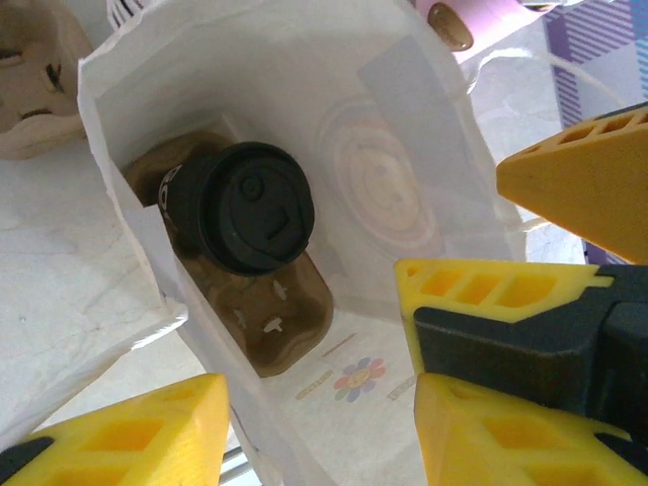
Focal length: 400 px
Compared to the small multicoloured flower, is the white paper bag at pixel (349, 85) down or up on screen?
up
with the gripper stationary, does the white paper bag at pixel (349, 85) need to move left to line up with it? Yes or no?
Yes
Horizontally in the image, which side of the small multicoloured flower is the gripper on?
left
